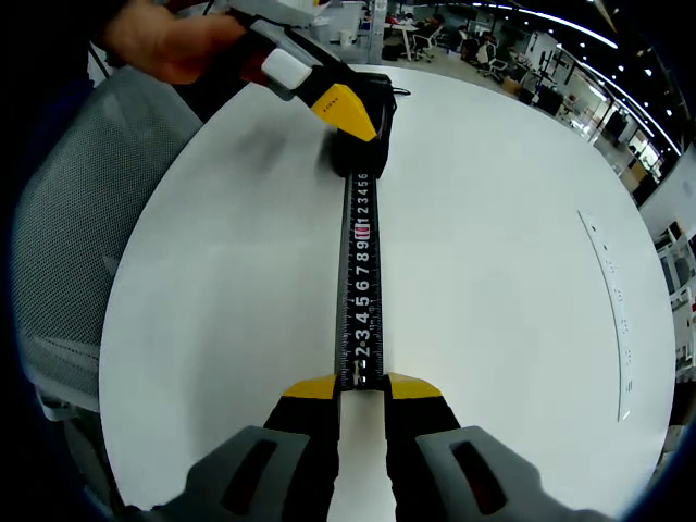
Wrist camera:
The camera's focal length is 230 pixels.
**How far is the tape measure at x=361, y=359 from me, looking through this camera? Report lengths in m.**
Depth: 0.116 metres.

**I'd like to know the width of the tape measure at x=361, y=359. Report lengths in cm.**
It's about 2.4 centimetres across.

